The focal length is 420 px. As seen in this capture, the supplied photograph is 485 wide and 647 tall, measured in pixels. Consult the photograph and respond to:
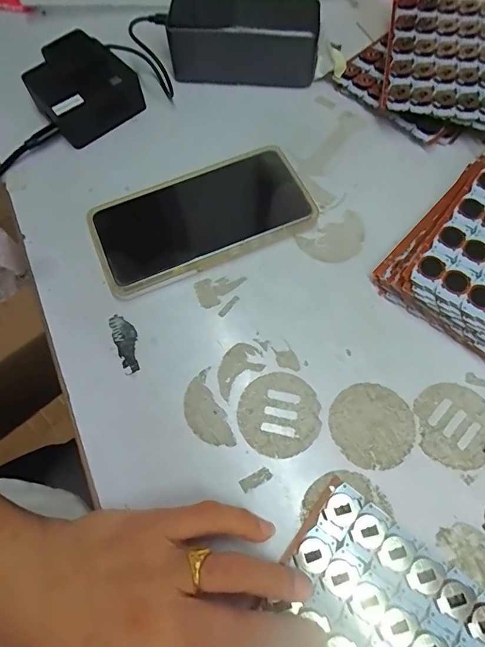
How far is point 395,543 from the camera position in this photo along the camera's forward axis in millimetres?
238

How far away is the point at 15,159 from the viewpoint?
358 millimetres

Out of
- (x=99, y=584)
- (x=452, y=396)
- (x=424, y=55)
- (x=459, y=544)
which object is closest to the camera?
(x=99, y=584)

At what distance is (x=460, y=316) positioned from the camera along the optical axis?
0.272m

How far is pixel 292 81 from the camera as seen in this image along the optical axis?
0.384 m

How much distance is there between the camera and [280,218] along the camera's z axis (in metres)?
0.317

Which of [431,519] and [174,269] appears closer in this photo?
[431,519]

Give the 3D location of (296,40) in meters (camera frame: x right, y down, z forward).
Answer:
(0.046, -0.240, 0.353)

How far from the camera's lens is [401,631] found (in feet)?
0.728

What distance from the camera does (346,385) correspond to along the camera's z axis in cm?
28.0

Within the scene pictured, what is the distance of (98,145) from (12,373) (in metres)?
0.472

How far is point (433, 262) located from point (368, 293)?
0.159 ft

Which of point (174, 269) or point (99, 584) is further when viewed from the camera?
point (174, 269)

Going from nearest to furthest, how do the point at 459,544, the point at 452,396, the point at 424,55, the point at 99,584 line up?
1. the point at 99,584
2. the point at 459,544
3. the point at 452,396
4. the point at 424,55

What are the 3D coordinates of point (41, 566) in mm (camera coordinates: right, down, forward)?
(-107, 130, 222)

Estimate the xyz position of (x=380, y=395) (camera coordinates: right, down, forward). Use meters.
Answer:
(0.092, 0.048, 0.278)

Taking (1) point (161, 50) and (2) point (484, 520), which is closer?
(2) point (484, 520)

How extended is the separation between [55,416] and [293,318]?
49.2 centimetres

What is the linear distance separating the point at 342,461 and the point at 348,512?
3.0 cm

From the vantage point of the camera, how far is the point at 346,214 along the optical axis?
33.4 cm

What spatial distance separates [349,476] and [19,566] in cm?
19.2

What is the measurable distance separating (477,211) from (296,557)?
0.857 ft

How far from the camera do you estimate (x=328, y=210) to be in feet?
1.103
